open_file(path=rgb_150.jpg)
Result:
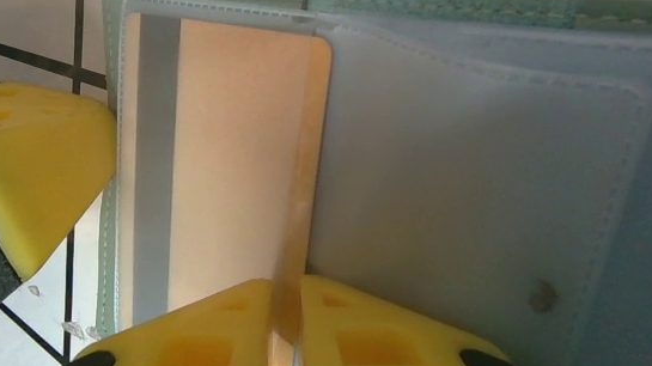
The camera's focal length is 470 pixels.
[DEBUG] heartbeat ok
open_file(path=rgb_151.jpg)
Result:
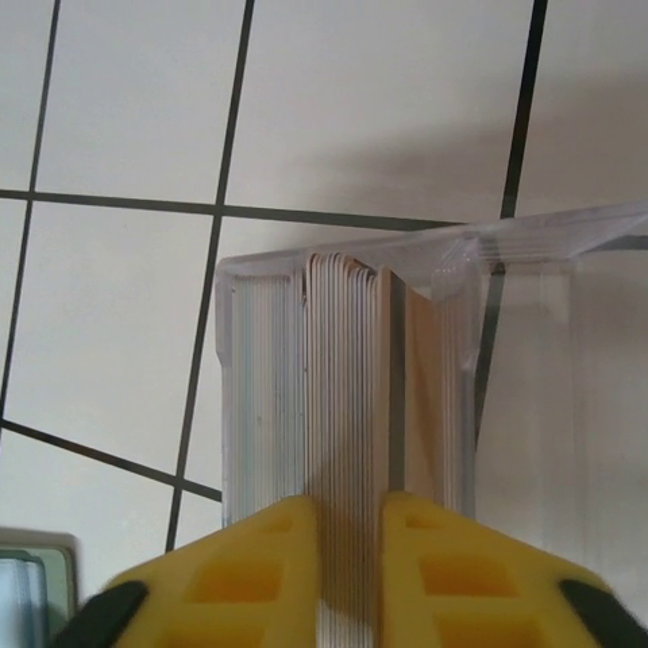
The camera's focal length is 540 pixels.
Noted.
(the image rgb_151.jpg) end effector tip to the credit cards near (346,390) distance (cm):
2.4
